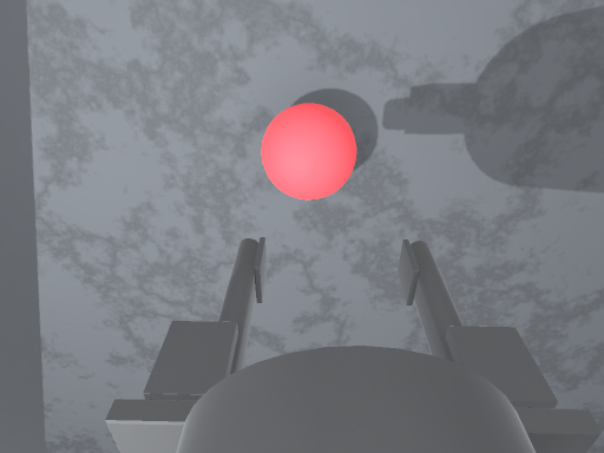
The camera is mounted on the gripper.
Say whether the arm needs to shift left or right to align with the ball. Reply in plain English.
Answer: I'd say left.
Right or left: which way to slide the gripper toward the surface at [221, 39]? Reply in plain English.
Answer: Left!
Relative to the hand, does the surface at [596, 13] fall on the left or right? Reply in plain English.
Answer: Right.
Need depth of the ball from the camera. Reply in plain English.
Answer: 24.2 centimetres, roughly.
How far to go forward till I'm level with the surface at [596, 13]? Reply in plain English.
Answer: That'd be 16.9 centimetres.
